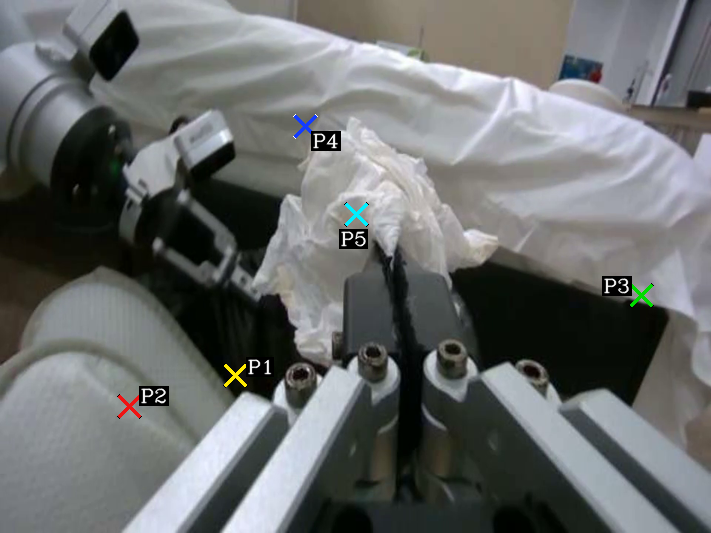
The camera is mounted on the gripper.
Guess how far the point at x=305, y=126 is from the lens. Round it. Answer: 60 centimetres.
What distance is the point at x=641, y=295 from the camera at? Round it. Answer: 55 centimetres.
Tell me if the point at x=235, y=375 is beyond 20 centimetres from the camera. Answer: Yes.
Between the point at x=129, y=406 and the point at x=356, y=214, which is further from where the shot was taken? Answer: The point at x=129, y=406.
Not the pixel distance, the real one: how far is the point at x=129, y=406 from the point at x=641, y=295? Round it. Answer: 67 centimetres.
